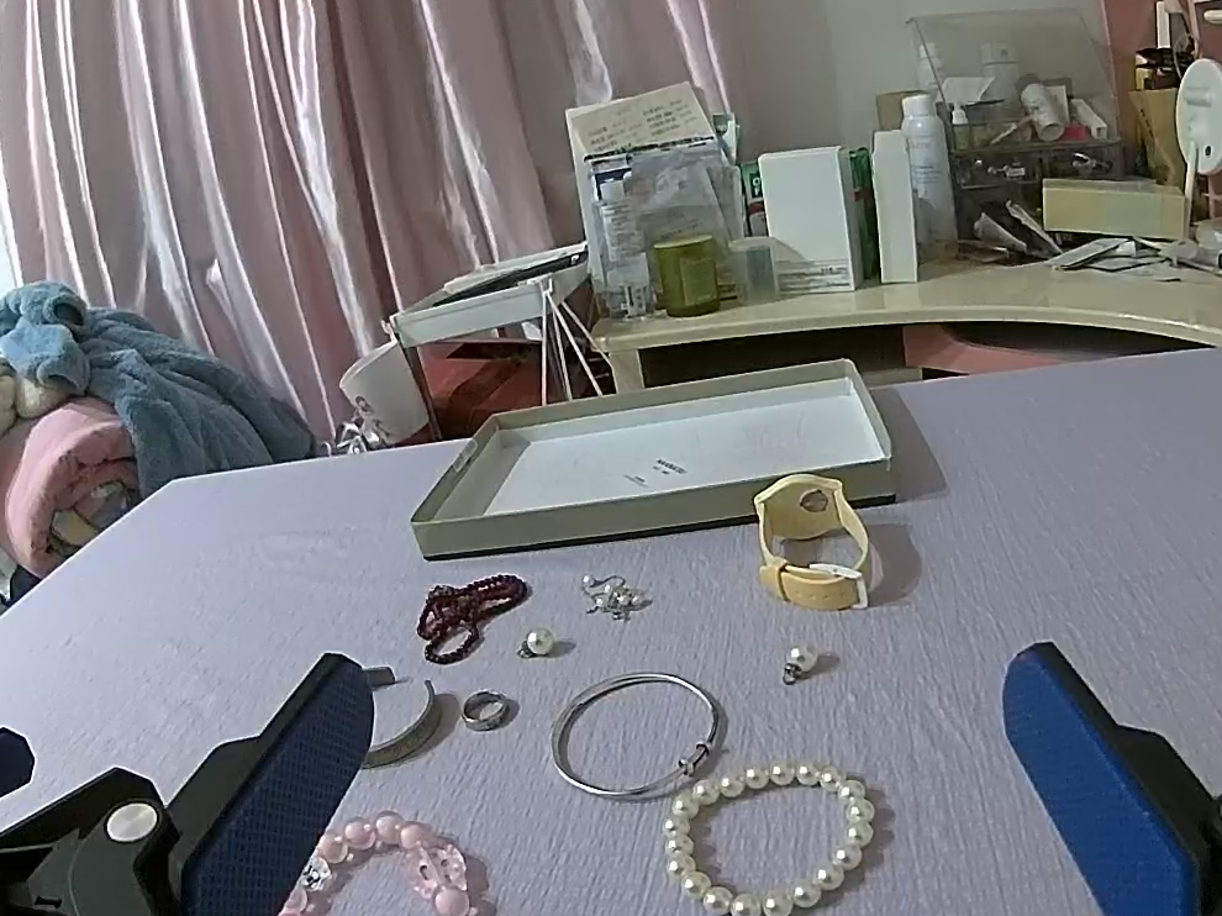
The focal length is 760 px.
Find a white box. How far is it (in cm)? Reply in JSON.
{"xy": [804, 184], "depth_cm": 92.3}
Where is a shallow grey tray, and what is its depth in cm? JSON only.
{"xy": [660, 457], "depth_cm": 54.3}
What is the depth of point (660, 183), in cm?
94.9
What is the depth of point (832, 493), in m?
0.385
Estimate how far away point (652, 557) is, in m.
0.420
